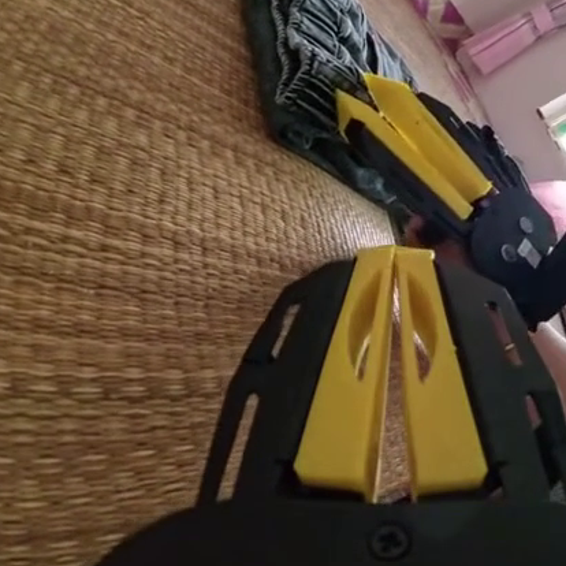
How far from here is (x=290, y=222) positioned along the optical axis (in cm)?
35.3

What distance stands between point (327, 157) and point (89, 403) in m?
0.340

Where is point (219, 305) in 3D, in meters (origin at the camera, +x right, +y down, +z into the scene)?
(-0.043, 0.015, 0.264)

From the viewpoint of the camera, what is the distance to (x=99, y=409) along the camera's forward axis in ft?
0.611

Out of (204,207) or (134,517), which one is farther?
(204,207)

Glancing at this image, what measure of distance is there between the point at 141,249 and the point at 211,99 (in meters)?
0.174

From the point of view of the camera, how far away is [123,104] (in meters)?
0.265

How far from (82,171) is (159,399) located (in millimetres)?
141

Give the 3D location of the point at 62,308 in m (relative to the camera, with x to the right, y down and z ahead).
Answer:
(-0.117, 0.015, 0.193)

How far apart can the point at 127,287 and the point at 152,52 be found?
8.41 inches

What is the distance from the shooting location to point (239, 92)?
1.210 feet

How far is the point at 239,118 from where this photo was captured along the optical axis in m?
0.353

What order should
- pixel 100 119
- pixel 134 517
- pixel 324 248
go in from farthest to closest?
pixel 324 248, pixel 100 119, pixel 134 517

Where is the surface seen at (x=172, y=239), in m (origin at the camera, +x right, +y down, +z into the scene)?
(-0.074, -0.027, 0.259)

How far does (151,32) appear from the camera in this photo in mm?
307

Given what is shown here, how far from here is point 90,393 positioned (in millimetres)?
187

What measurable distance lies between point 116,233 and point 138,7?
9.29 inches

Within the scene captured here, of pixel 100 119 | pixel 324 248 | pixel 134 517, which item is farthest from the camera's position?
pixel 324 248

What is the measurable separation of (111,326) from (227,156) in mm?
179

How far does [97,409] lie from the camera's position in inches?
7.31

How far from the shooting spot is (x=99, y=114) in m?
0.247

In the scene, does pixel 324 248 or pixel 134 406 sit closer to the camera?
pixel 134 406
